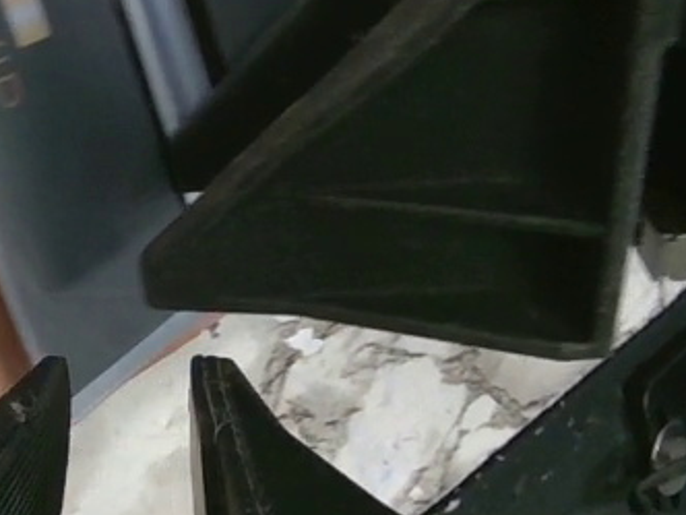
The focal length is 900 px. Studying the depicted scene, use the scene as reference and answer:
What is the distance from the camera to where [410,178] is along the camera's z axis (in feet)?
0.502

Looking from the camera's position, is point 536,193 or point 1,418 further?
point 536,193

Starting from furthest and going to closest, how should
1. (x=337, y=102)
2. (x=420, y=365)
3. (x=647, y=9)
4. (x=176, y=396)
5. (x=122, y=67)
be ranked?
(x=420, y=365), (x=176, y=396), (x=122, y=67), (x=337, y=102), (x=647, y=9)

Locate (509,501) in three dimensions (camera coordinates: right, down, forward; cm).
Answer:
(5.5, 8.3, 31.9)

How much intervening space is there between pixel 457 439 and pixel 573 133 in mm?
167

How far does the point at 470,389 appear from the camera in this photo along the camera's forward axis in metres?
0.298

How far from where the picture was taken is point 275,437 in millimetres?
104

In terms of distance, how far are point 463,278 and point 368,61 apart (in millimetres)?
44

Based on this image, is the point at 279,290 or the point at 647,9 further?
the point at 279,290

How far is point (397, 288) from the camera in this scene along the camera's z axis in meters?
0.165

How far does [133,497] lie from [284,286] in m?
0.082

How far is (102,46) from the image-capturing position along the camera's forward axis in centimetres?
18.5

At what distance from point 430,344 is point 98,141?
0.135 metres

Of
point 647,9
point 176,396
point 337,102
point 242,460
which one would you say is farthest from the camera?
point 176,396

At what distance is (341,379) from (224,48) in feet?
0.333

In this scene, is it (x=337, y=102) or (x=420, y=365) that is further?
(x=420, y=365)

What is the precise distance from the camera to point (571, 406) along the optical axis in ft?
1.115

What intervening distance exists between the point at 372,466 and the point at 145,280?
12.9 cm

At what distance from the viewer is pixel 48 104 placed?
17.6 centimetres

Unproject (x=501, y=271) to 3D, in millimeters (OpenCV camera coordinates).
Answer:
(26, 3, 163)

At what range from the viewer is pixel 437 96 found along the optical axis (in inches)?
5.70

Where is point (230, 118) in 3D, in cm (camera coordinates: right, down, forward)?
(-2.6, -3.1, 20.0)

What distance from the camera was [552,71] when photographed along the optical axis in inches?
5.59
